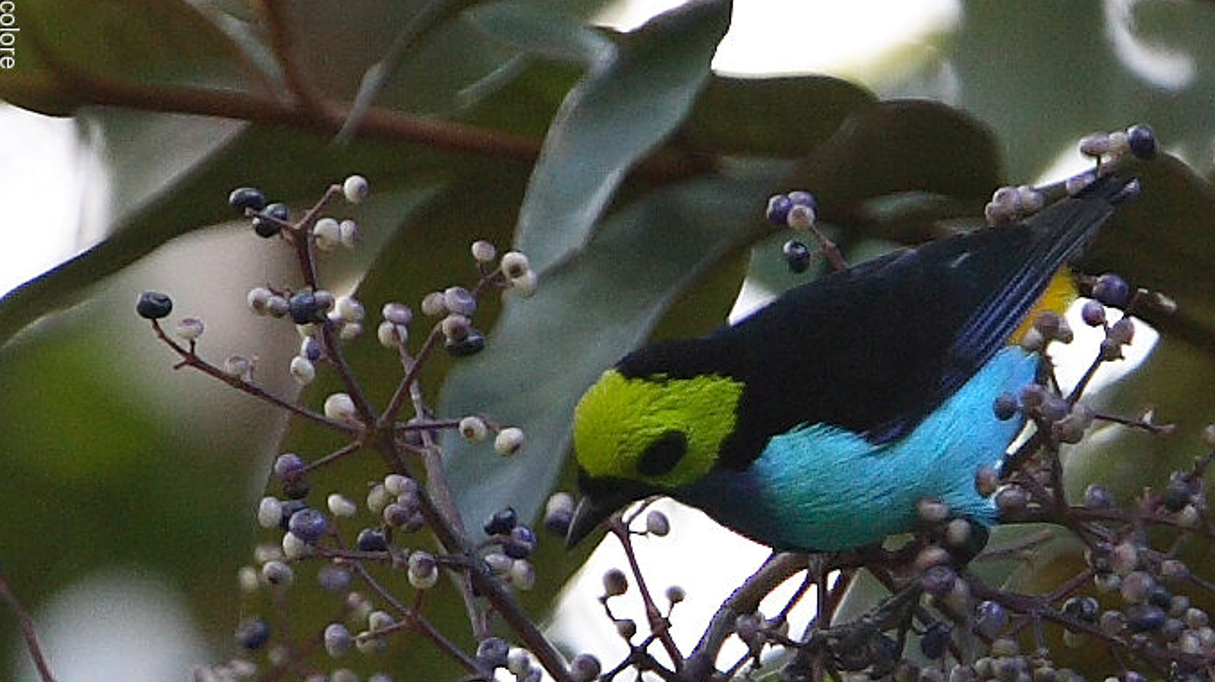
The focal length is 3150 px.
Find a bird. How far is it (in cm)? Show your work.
Location: (841, 389)
Opposite edges: (572, 518), (1137, 185)
Apparent size = √((1137 − 572)² + (518 − 185)²) = 656 px
Actual size ≈ 13.1 cm
Distance = focal length × actual size ÷ apparent size = 3150 × 13.1 ÷ 656 = 62.9 cm
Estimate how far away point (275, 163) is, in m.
0.658
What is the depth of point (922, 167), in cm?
64.4
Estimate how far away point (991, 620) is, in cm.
52.5
